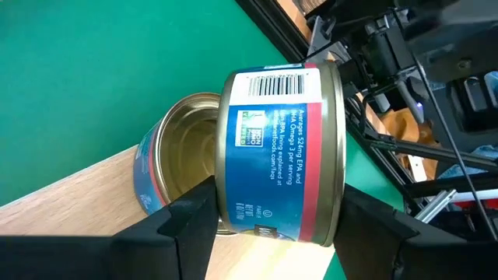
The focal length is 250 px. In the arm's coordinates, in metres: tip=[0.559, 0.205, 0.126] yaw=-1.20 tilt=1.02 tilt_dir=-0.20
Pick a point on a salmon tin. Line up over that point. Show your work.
Salmon tin: at (281, 155)
Spot straight below the gripper: (156, 220)
Offset right in the picture ≈ -0.021 m (measured in the arm's xy plane; from this camera angle, the point appears right of the landing spot)
Offset up in the picture ≈ 0.001 m
Picture right, in the arm's axes = (cos(yaw), sin(yaw)) = (cos(-1.20), sin(-1.20)) = (0.362, -0.932)
Picture up, in the arm's axes = (-sin(yaw), cos(yaw)) = (0.932, 0.362)
Move = offset right * picture right + offset up * picture up = -0.021 * (0.362, -0.932) + 0.001 * (0.932, 0.362) = (-0.007, 0.020) m
Target = tip + move = (0.559, 0.205) + (-0.007, 0.020) = (0.552, 0.225) m
Distance to move = sqrt((-0.007)^2 + 0.020^2) = 0.021 m
Lined up already (within 0.02 m)? 0.021 >= 0.02, so no
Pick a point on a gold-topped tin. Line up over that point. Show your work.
Gold-topped tin: at (183, 159)
Spot straight below the gripper: (156, 220)
Offset right in the picture ≈ -0.027 m (measured in the arm's xy plane; from this camera angle, the point appears right of the landing spot)
Offset up in the picture ≈ 0.016 m
Picture right, in the arm's axes = (cos(yaw), sin(yaw)) = (cos(-1.20), sin(-1.20)) = (0.362, -0.932)
Picture up, in the arm's axes = (-sin(yaw), cos(yaw)) = (0.932, 0.362)
Move = offset right * picture right + offset up * picture up = -0.027 * (0.362, -0.932) + 0.016 * (0.932, 0.362) = (0.005, 0.031) m
Target = tip + move = (0.559, 0.205) + (0.005, 0.031) = (0.564, 0.236) m
Distance to move = sqrt(0.005^2 + 0.031^2) = 0.031 m
Lined up already (within 0.02 m)? 0.031 >= 0.02, so no
